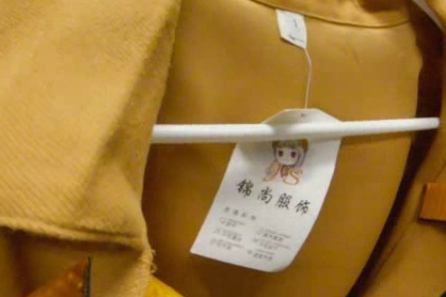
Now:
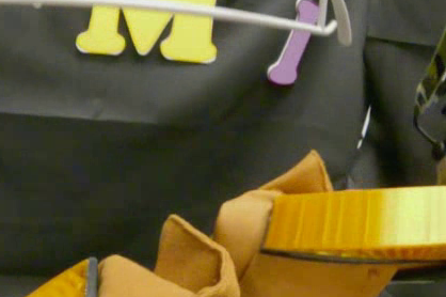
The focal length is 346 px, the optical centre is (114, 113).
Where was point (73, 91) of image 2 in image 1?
hidden
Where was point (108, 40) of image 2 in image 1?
hidden
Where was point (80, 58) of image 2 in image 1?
hidden
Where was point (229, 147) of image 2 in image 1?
hidden
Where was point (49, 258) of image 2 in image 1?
out of view
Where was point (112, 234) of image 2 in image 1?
out of view
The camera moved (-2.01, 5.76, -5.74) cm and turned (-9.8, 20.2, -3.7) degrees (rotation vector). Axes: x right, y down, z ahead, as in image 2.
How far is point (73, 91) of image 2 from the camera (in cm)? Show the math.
Match in image 1: hidden, so can't triangulate
Estimated depth ≈ 70.9 cm
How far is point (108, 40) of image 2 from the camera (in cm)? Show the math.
Match in image 1: hidden, so can't triangulate
Estimated depth ≈ 69.3 cm
